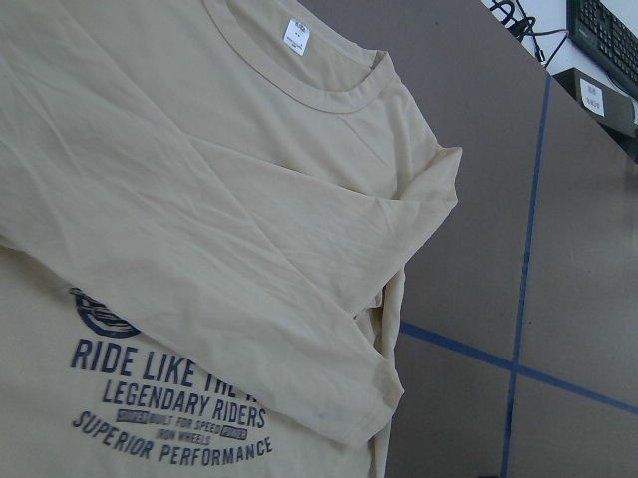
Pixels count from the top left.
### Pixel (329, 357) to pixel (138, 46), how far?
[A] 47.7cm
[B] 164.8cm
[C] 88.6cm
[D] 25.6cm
[D] 25.6cm

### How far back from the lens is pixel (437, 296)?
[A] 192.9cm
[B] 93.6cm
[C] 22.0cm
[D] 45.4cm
[D] 45.4cm

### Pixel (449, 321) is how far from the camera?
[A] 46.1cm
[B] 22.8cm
[A] 46.1cm

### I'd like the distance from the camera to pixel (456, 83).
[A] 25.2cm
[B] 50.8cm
[B] 50.8cm

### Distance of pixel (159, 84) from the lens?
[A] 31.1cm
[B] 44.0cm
[A] 31.1cm

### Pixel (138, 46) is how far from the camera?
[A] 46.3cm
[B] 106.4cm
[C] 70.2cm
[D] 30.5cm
[D] 30.5cm

